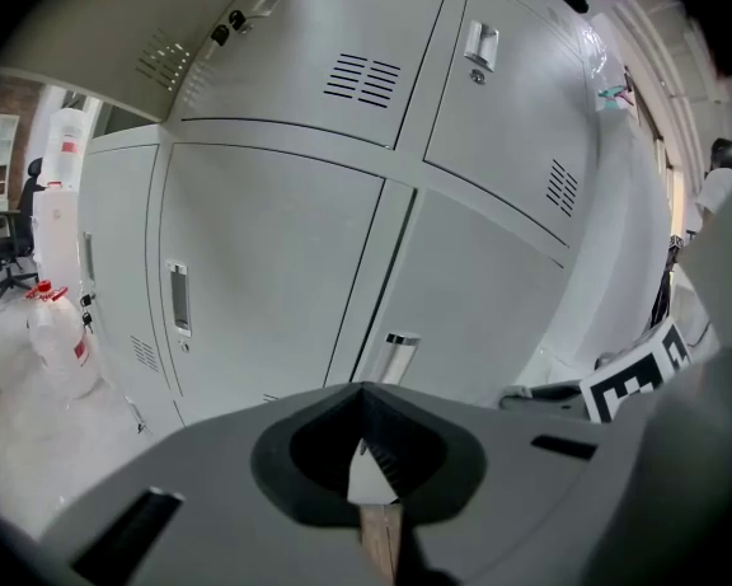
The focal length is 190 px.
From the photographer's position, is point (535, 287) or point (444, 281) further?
point (535, 287)

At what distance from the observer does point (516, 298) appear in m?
0.213

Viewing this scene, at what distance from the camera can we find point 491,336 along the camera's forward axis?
22.4 centimetres

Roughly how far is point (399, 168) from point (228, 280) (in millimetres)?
219

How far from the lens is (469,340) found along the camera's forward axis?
0.219m

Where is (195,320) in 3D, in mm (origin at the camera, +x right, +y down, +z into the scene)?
(-226, 38, 201)

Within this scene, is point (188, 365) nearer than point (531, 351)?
Yes

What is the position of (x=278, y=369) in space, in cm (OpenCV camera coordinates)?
(-11.5, 10.2, 23.0)

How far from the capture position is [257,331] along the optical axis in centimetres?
21.1

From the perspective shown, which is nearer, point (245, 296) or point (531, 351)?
point (245, 296)

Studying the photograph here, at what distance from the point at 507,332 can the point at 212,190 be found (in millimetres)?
401

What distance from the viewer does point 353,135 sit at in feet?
0.502

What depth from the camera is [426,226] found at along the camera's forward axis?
0.166m

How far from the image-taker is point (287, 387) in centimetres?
24.0

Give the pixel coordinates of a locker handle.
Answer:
(481, 45)

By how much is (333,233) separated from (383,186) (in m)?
0.067

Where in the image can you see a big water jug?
[54, 329]

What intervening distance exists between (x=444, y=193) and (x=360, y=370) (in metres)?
0.216

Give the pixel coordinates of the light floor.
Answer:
(29,413)

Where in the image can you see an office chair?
(4, 240)

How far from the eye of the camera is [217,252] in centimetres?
17.8
